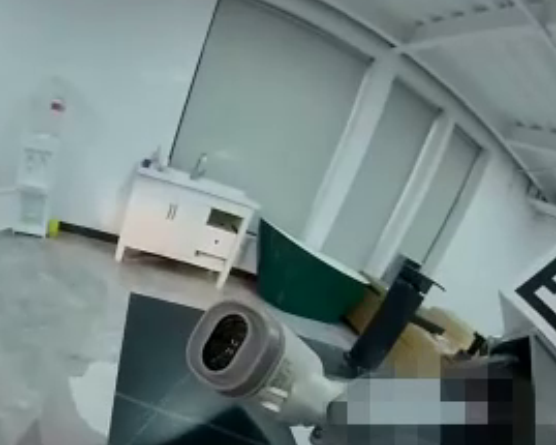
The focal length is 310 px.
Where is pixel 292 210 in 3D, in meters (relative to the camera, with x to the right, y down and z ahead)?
(0.150, -0.129, 3.518)

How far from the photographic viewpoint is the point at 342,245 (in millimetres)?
3804

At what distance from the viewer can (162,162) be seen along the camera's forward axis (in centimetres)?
279.8

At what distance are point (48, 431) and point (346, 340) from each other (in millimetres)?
2684

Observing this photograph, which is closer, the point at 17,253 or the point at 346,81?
the point at 17,253

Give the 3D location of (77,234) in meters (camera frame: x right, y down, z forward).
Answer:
(-1.816, 0.008, 2.572)

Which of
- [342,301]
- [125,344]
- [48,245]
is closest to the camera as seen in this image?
[125,344]

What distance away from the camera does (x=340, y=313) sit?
317.7 centimetres

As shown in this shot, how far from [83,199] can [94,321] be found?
1.55 meters

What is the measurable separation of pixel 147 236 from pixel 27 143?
1250 mm

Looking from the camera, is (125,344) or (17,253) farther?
(17,253)

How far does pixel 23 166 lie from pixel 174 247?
56.11 inches

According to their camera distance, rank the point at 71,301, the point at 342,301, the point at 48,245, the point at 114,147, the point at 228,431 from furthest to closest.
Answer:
the point at 342,301 > the point at 114,147 > the point at 48,245 > the point at 71,301 > the point at 228,431

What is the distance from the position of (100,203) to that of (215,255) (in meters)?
1.17

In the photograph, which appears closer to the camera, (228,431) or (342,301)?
(228,431)

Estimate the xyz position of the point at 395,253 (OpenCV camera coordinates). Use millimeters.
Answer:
(1492, 332, 4213)

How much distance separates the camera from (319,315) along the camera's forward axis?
3.04 m

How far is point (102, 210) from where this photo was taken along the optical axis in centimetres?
263.7

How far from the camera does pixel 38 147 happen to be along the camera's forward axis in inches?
82.71

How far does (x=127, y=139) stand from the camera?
8.689 ft

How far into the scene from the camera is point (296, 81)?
324.9 cm

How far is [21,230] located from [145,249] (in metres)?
1.13

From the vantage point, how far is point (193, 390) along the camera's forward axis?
26.6 cm
